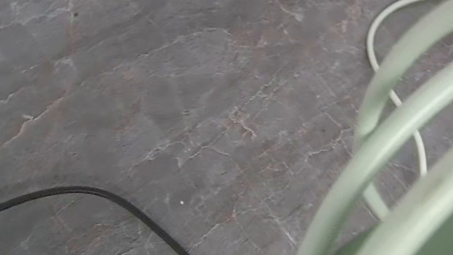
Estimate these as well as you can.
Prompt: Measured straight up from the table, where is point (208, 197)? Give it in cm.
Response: Its height is 0.0 centimetres.

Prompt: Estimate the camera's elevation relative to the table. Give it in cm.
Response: It's 26.8 centimetres up.

